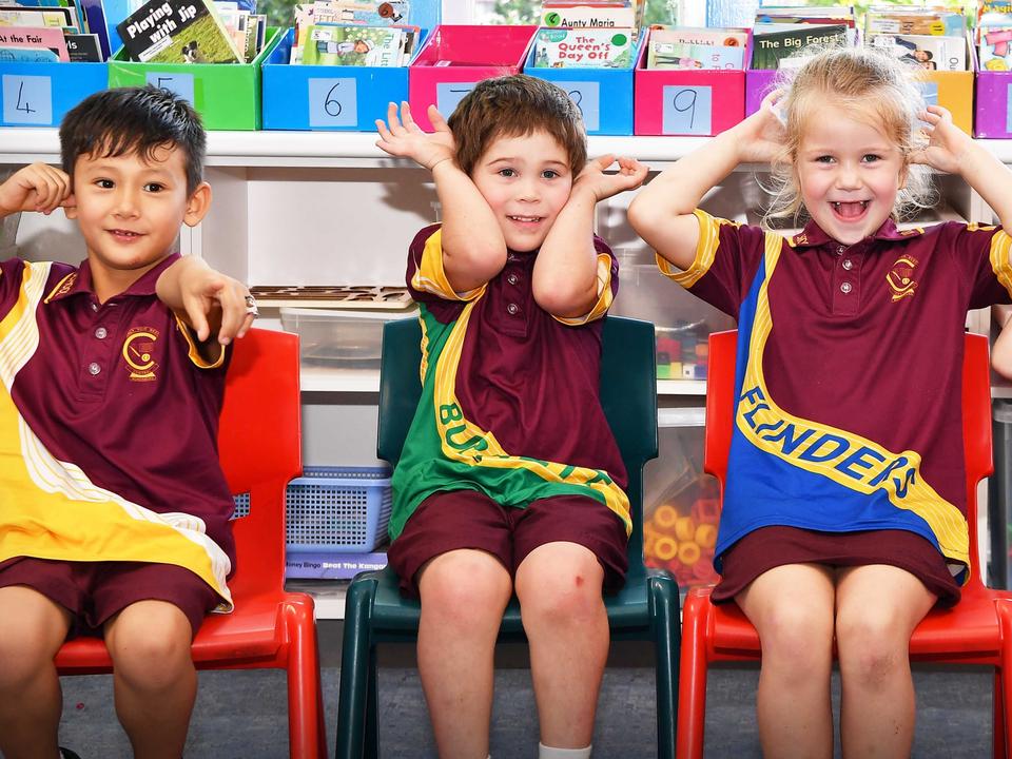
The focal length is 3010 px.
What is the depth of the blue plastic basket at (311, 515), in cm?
368.0
